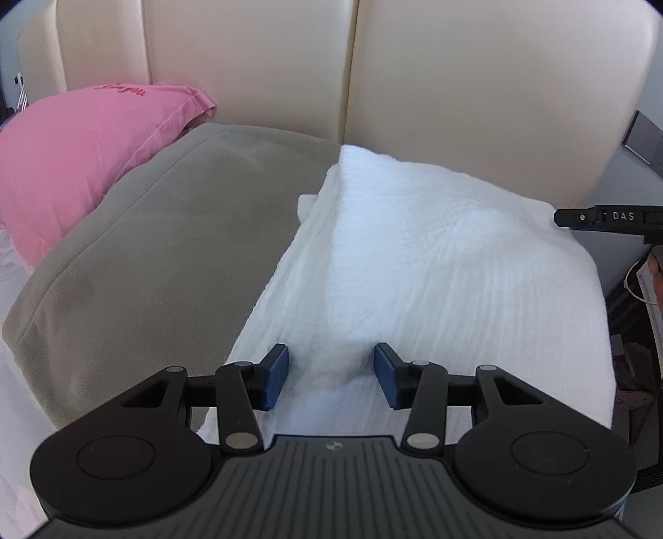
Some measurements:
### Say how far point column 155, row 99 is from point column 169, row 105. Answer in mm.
Straight line: 32 mm.

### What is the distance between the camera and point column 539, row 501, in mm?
I'd estimate 36 mm.

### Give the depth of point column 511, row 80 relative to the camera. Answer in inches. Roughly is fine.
Depth: 13 in.

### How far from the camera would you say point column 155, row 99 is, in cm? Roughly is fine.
42 cm, roughly.

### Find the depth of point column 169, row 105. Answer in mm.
Its depth is about 439 mm.

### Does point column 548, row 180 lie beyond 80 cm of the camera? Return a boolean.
False

